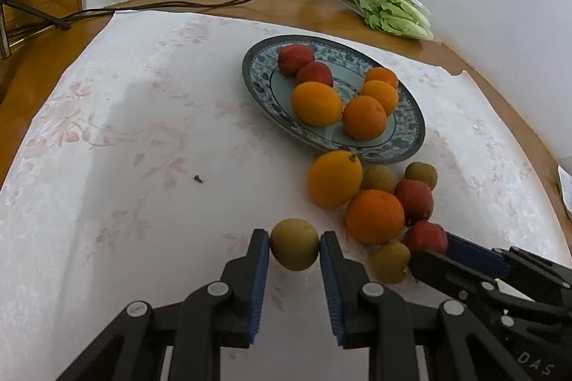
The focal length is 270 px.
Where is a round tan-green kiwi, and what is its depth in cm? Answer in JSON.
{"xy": [294, 240], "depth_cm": 11.5}
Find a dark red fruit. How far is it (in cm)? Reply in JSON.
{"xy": [294, 57], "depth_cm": 21.4}
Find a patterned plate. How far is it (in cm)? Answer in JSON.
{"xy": [403, 137], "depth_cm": 22.1}
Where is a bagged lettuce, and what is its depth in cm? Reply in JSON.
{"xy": [386, 9], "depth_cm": 42.1}
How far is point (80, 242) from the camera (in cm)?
10.7
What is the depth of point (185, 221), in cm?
13.6
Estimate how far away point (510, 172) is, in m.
0.27
